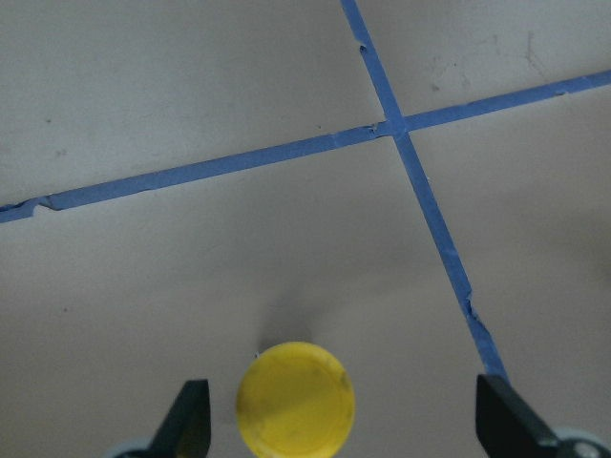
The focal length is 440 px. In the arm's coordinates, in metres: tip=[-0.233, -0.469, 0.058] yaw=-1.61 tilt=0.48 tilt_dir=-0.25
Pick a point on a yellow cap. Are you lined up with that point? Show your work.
Yellow cap: pixel (296, 395)
Spot straight below the gripper: (335, 389)
Error right in the picture ≈ -0.015 m
Error up in the picture ≈ -0.002 m
Picture right, in the arm's axes = (cos(yaw), sin(yaw)) = (cos(-1.61), sin(-1.61)) = (-0.039, -0.999)
Picture up, in the arm's axes = (-sin(yaw), cos(yaw)) = (0.999, -0.039)
Move = error right × picture right + error up × picture up = -0.015 × (-0.039, -0.999) + (-0.002) × (0.999, -0.039) = (-0.001, 0.015) m
Target = tip + move = (-0.233, -0.469) + (-0.001, 0.015) = (-0.234, -0.454) m
Distance to move = √((-0.001)² + 0.015²) = 0.015 m
Lined up (within 0.02 m)? 0.015 < 0.02, so yes
